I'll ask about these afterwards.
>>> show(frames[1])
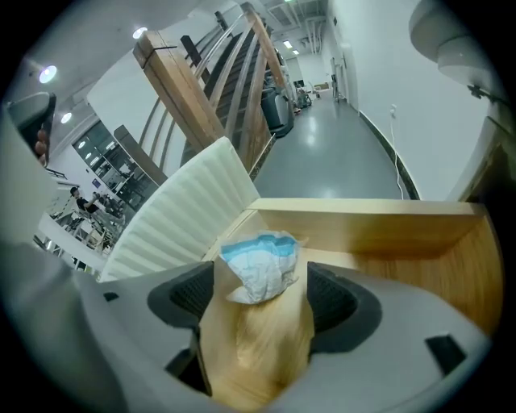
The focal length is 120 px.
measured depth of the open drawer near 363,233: 9.3cm
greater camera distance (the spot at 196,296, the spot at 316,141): the spot at 316,141
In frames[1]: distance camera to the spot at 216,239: 11.8cm
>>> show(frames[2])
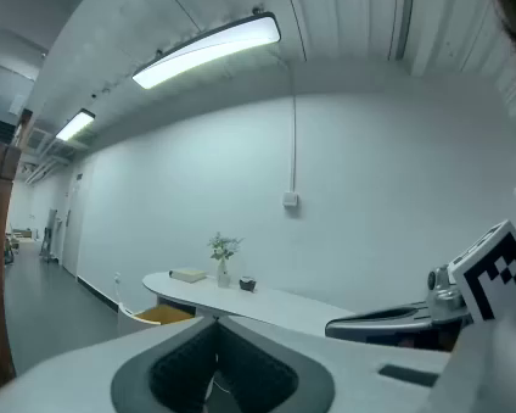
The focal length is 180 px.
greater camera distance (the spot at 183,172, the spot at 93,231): the spot at 93,231
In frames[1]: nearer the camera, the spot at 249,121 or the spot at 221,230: the spot at 221,230
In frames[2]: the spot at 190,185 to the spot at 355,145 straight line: 127.1cm
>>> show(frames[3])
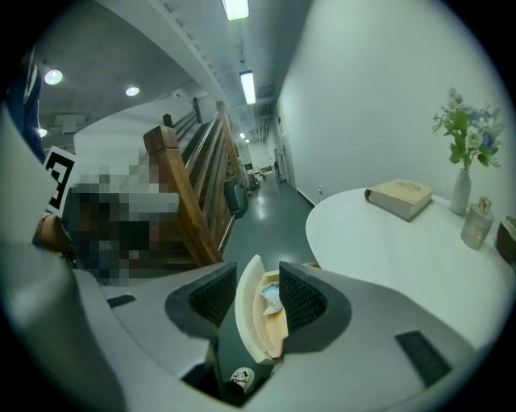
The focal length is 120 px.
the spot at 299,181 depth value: 230.0cm
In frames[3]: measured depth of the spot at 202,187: 125.0cm
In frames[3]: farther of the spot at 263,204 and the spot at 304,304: the spot at 263,204
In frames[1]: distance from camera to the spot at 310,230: 12.2cm
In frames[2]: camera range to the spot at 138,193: 166.9cm
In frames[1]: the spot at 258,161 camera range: 127.8cm
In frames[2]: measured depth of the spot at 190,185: 148.0cm
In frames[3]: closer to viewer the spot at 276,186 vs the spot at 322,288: the spot at 322,288
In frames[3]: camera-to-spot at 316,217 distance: 32.0cm
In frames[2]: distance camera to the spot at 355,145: 120.0cm
